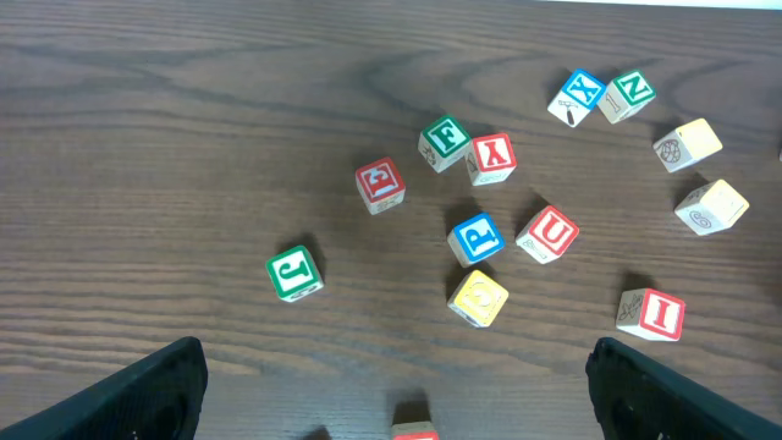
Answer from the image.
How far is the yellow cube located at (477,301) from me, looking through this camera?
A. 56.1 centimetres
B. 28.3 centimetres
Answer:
B
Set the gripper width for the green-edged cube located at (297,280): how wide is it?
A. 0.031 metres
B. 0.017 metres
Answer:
A
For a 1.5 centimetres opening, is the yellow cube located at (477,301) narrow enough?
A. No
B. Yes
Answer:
A
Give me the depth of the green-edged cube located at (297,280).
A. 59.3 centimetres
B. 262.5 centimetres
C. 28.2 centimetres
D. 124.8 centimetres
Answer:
C
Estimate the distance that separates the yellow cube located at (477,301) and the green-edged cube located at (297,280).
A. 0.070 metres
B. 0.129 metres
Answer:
B
